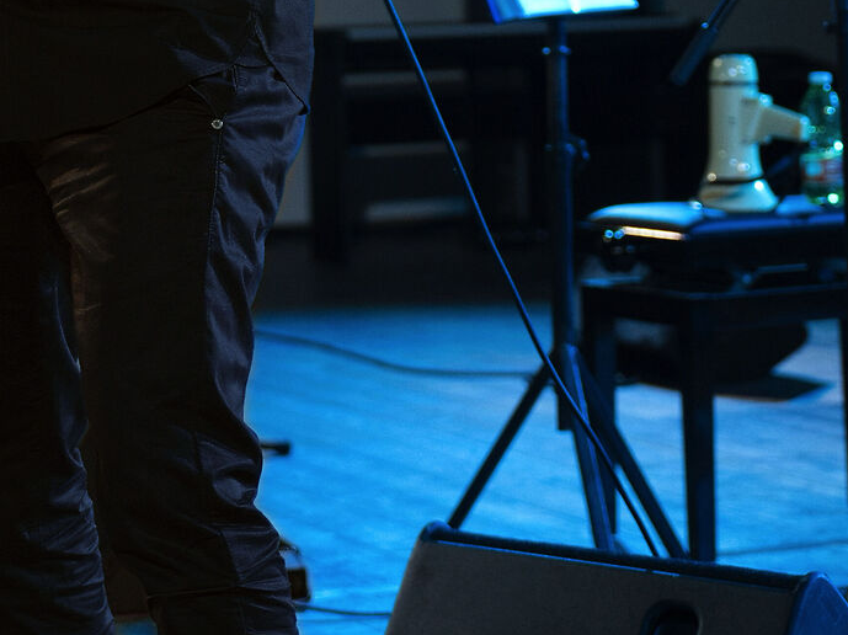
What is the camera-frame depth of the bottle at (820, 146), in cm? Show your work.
Opposite edges: (818, 70), (822, 201)
Physical size across the line of sight ≈ 20.2 cm
Apparent size = √((822 - 818)² + (201 - 70)²) = 131 px
Focal length ≈ 3360 px
Distance = focal length × physical size / apparent size = 3360 × 20.2 / 131 = 518.1 cm
